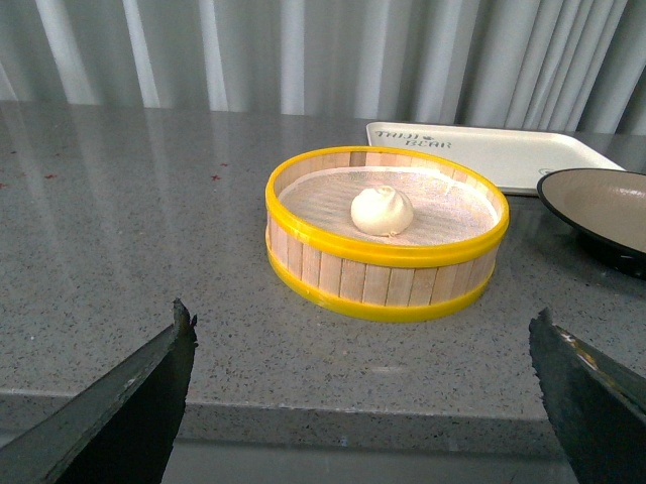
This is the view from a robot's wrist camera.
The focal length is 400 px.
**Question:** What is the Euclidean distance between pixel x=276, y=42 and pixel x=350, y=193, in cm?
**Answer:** 46.4 cm

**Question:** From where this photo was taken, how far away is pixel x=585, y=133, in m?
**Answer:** It's roughly 0.806 m from the lens.

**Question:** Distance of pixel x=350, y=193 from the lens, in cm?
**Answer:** Depth: 44.0 cm.

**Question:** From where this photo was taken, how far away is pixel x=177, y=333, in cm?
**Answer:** It's roughly 8.9 cm from the lens.

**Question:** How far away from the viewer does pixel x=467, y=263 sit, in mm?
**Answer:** Maybe 299 mm.

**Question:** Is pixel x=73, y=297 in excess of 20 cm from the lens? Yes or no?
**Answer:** Yes.

